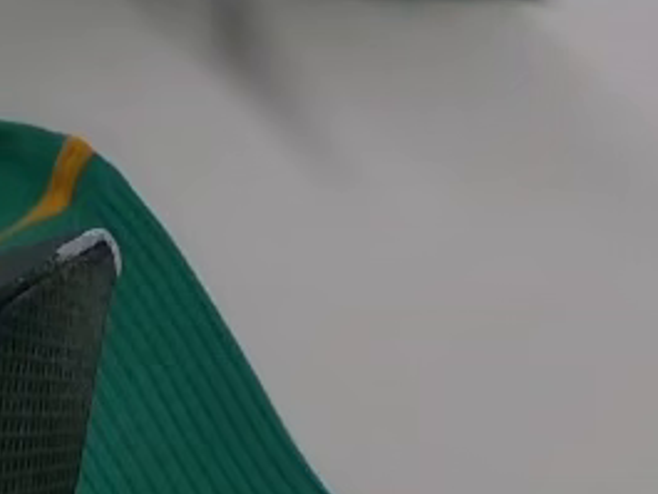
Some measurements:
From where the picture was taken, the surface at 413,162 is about 26.7 cm away.
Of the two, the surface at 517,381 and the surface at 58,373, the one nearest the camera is the surface at 58,373.
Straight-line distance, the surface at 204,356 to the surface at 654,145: 15.1 cm.
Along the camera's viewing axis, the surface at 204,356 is 20.6 cm out.
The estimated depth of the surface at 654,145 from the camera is 27.9 cm.
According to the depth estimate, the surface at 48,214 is 23.1 cm from the camera.
